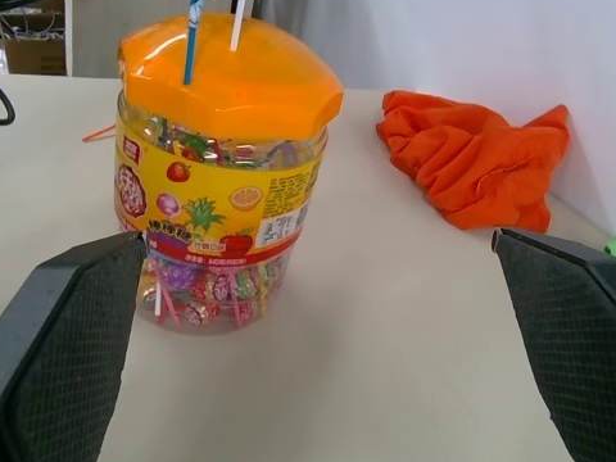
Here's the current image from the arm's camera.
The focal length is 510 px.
Find the depth of the point at [127, 168]. ~12.8 inches.
Find the depth of the point at [381, 126]. ~29.9 inches.
Find the depth of the point at [525, 158]. ~25.6 inches.
Find the depth of the point at [167, 114]. ~11.3 inches.
Find the depth of the point at [606, 458]. ~2.8 inches.
Find the depth of the point at [607, 443]. ~2.7 inches.
